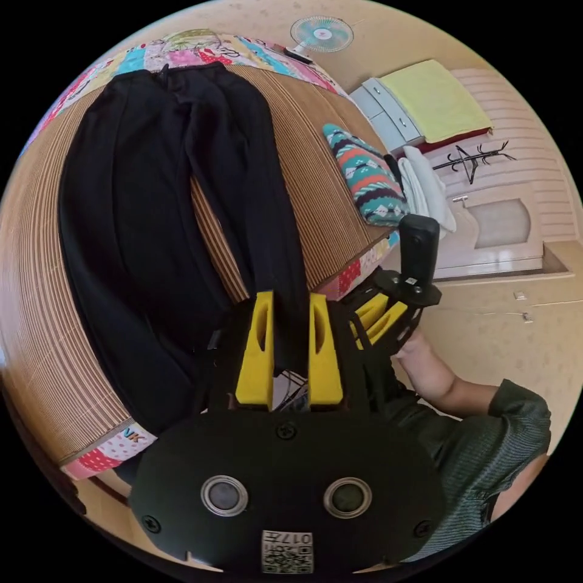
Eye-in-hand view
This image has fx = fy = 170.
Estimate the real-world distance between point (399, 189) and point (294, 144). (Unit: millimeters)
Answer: The distance is about 378 mm.
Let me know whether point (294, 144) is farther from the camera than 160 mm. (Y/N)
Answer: Y
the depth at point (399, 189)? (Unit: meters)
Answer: Roughly 0.452 m.
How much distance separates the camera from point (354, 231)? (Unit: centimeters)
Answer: Point (354, 231) sits about 43.6 cm away.
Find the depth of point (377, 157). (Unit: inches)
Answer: Somewhere near 16.7 in.
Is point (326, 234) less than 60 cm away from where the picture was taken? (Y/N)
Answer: Y
